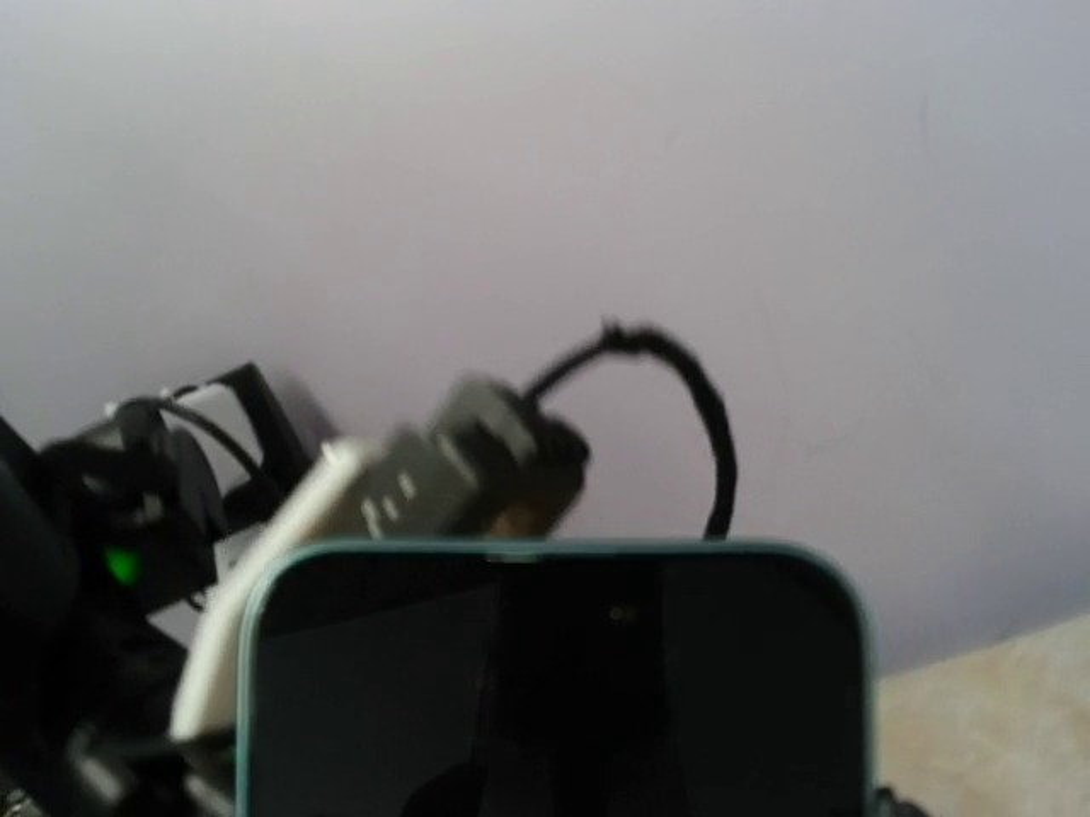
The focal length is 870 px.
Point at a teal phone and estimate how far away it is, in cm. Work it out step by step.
Location: (426, 679)
Edge pixels: (240, 679), (869, 679)
Span in the image = 869 - 240 = 629 px
Physical span ≈ 7.0 cm
Distance from the camera = focal length * physical span / span in the image = 870 * 7.0 / 629 = 9.7 cm
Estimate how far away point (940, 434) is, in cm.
48.1
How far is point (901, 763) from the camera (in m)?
0.417
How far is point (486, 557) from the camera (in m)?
0.092
